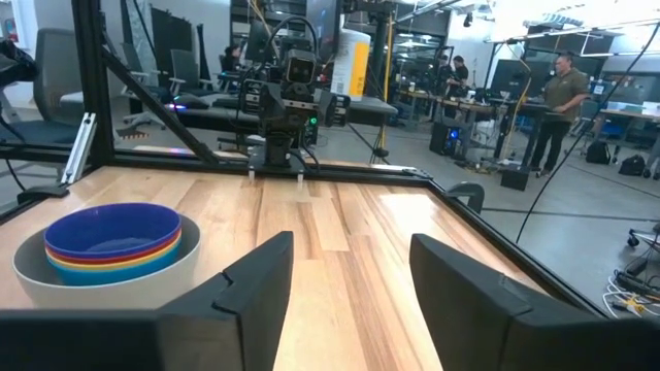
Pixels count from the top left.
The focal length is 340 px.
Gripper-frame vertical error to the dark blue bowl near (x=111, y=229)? down by 4.7 inches
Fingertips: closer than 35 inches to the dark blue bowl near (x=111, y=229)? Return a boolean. true
